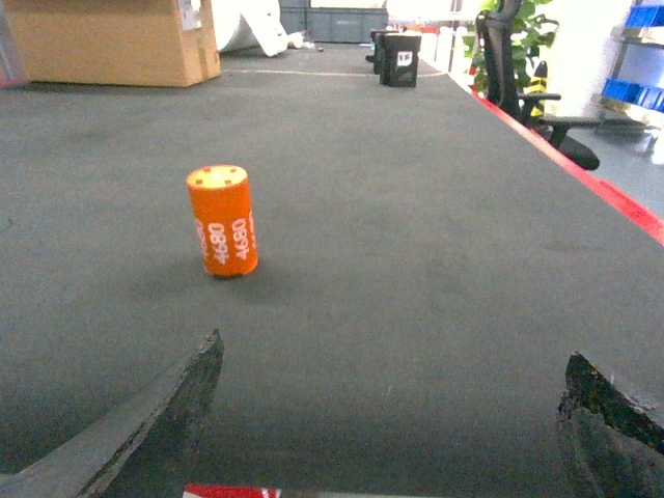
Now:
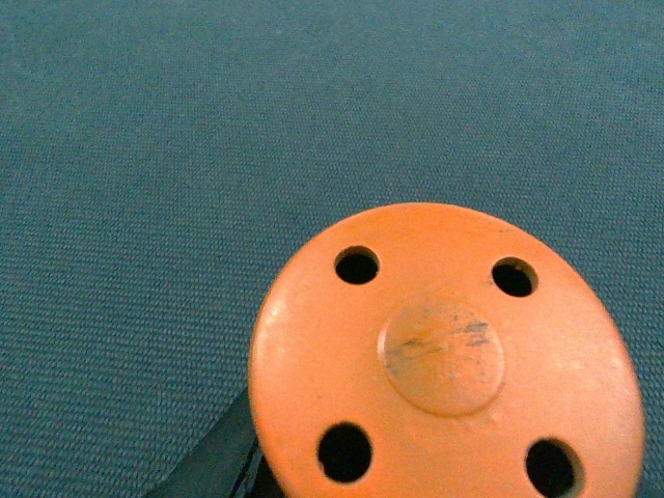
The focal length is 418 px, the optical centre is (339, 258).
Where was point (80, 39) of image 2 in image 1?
[123, 175]
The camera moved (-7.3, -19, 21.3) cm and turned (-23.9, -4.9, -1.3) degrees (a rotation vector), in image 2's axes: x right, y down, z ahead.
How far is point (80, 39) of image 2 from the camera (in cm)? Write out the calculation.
Match in image 1: (123, 175)
Lens distortion: small
Without the rotation = (123, 175) rotated by (23.9, 4.9, 1.3) degrees = (134, -33)
Parallax in y = -33 − 39 = -72 px
Pixels from centre = -33 − 258 = -291 px
Depth = (focal length × move down − pixels from centre × move ahead) ÷ parallax = (418 × (-19) − (-291) × 21.3) ÷ (-72) = (-7942 − (-6198.3)) ÷ (-72) = -1743.7 ÷ (-72) = 24.2 cm
